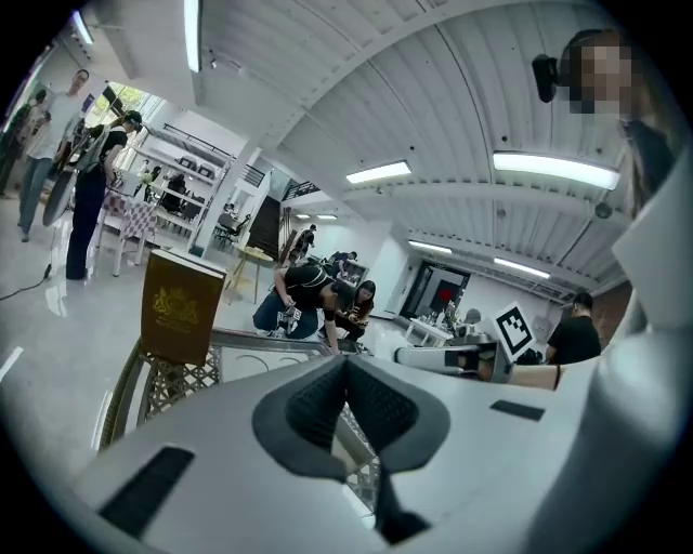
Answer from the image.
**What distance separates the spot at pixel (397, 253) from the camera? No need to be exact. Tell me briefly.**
4.6 m from the camera.

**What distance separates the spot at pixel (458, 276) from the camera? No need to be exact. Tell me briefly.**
4.9 m from the camera.

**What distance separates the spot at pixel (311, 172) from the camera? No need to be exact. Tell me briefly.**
3.3 m from the camera.

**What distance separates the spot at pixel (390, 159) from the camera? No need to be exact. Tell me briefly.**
2.2 m from the camera.

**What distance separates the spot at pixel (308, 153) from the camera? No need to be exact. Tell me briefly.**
2.8 m from the camera.

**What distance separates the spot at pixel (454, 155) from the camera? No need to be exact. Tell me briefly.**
1.5 m from the camera.

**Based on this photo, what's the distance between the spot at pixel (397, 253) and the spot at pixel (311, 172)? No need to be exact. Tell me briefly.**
Straight line: 3.1 m.

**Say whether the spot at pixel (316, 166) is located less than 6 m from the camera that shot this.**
Yes.

